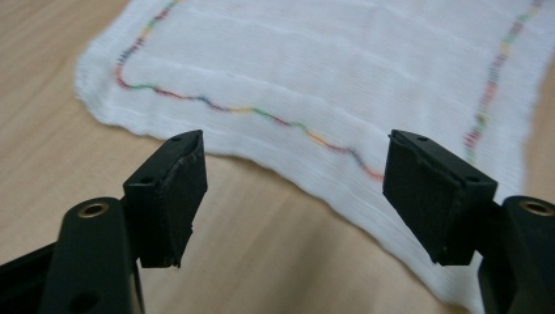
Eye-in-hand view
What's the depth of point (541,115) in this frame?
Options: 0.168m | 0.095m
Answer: 0.168m
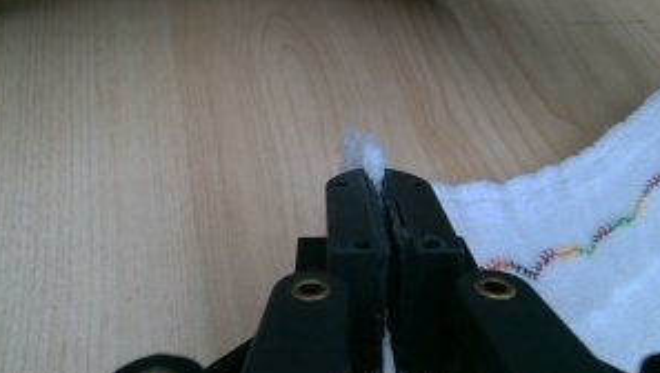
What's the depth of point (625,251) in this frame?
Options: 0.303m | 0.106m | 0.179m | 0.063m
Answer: 0.179m
